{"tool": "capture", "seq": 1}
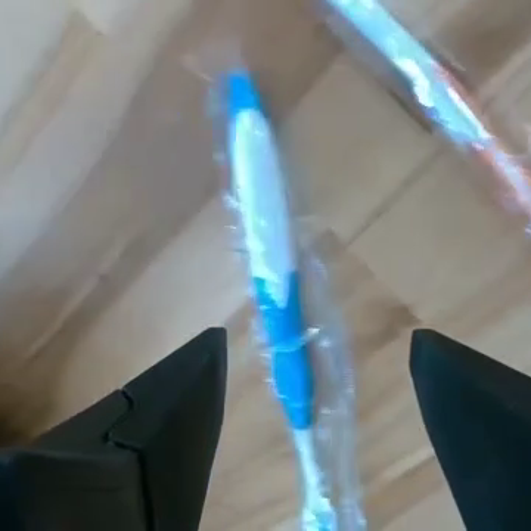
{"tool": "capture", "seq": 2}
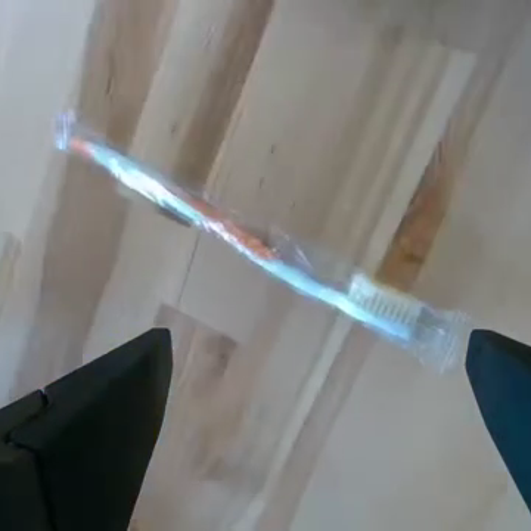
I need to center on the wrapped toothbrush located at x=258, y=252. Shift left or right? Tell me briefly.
Confirmed: left.
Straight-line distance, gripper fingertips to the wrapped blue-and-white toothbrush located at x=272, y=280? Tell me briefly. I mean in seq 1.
About 4.3 cm from the wrapped blue-and-white toothbrush located at x=272, y=280.
